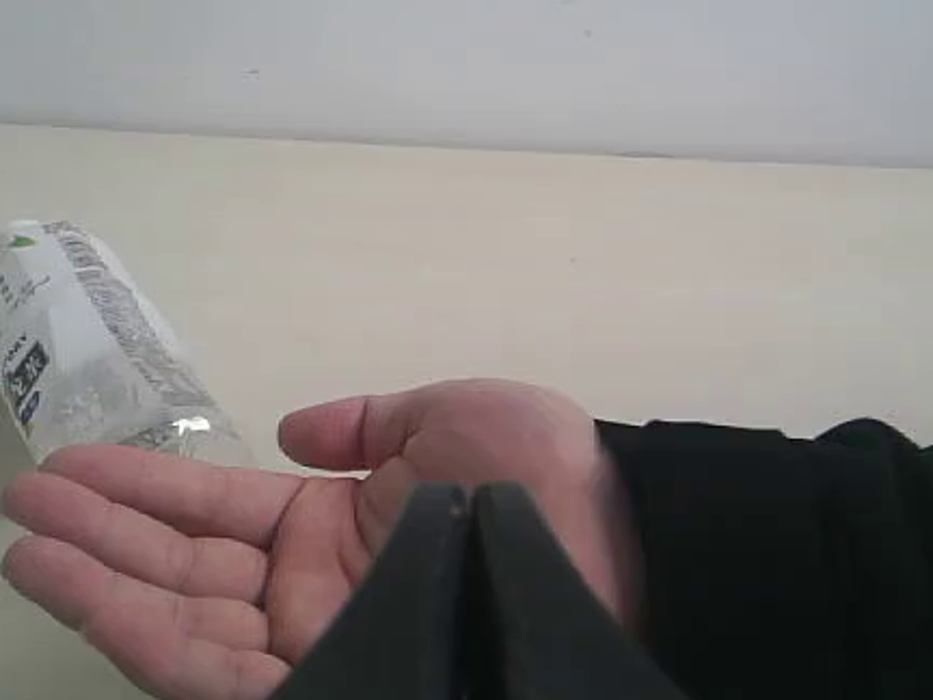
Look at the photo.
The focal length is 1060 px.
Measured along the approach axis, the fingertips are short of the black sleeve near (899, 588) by 8.3 centimetres.
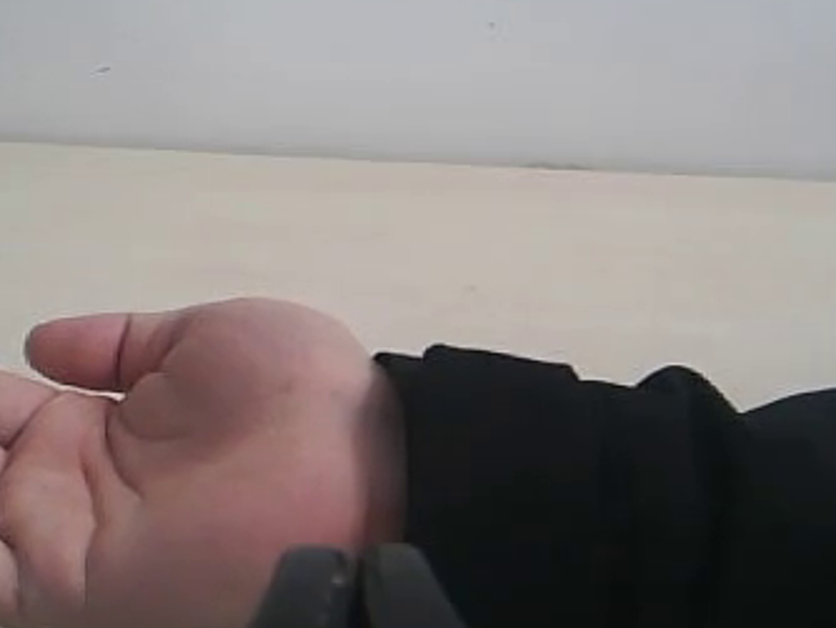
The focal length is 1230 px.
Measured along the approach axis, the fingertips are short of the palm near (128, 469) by 13.9 centimetres.
